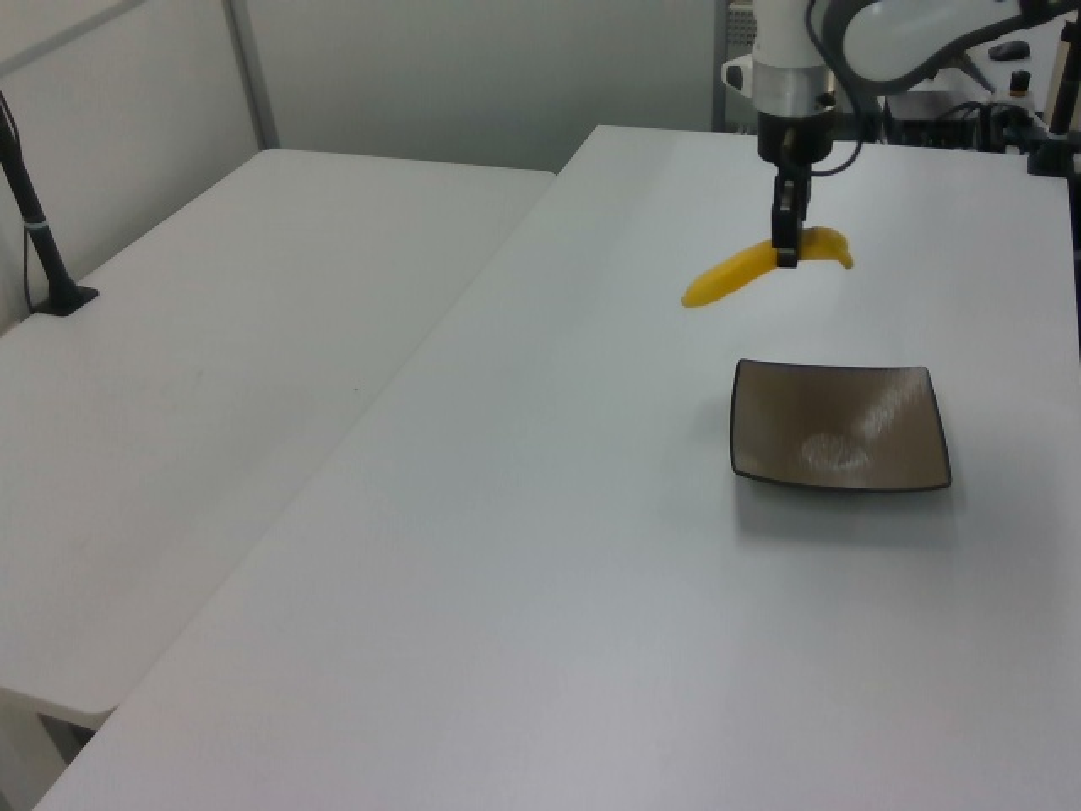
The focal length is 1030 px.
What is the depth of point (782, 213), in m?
1.040
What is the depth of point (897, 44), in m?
0.839
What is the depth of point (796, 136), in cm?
101.4
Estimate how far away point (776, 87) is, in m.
0.985
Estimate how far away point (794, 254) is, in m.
1.114
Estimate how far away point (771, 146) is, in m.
1.033
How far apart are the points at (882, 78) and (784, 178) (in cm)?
19.2
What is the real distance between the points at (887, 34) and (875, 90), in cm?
5.4
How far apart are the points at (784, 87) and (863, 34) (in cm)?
14.1
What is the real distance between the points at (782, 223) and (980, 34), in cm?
27.5
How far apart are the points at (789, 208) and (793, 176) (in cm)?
3.4
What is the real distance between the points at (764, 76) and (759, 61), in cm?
1.7
